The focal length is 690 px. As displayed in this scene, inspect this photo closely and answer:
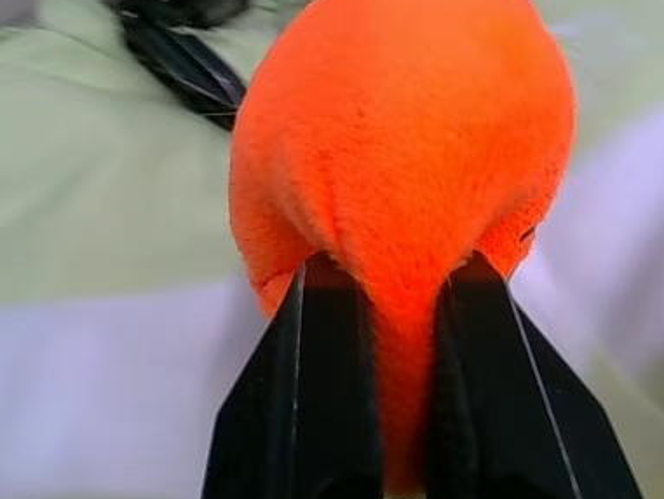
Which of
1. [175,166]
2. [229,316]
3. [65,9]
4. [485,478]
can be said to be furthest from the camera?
[65,9]

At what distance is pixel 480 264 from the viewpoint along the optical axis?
0.083 m

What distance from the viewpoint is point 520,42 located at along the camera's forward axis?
91mm

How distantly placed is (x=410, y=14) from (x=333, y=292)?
0.130 ft

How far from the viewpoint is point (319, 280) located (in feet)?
0.254

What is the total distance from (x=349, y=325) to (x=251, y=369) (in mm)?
11

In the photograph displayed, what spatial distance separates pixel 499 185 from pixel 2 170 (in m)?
0.183

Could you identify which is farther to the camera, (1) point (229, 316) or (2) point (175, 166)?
(2) point (175, 166)

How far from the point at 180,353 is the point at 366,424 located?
12.1 centimetres

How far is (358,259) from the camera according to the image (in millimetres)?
79

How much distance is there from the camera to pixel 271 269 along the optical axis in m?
0.103

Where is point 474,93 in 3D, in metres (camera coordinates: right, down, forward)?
(0.018, -0.019, 0.084)

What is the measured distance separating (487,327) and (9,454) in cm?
12.6

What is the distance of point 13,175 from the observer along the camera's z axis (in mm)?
217

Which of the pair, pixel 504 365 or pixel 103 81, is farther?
pixel 103 81

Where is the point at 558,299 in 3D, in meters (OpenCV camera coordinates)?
(0.057, 0.012, 0.175)

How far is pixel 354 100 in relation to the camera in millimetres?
83

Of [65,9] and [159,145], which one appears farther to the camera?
[65,9]

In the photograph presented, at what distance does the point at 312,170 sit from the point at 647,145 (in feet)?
0.492

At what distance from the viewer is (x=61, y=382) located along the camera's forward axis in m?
0.169

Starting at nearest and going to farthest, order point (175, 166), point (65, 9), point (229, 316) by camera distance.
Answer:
point (229, 316) < point (175, 166) < point (65, 9)

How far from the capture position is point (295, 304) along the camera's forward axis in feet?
0.241

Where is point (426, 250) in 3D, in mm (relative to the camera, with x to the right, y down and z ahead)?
(11, 0, 79)
